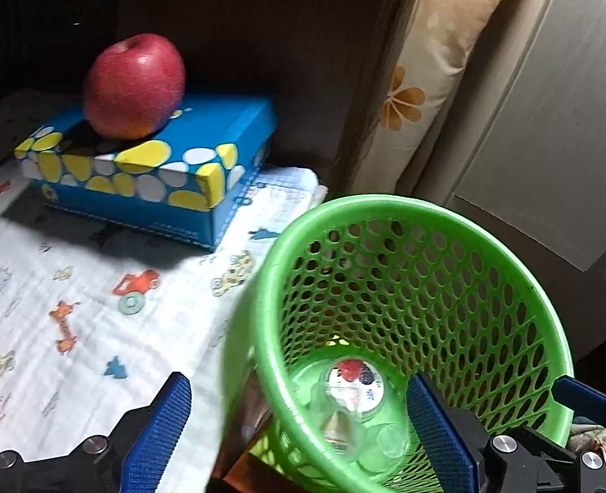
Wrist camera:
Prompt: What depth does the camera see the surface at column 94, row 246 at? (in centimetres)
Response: Approx. 27.4 centimetres

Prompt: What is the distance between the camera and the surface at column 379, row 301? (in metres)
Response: Approx. 0.384 metres

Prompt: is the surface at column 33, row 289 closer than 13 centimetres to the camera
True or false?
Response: False

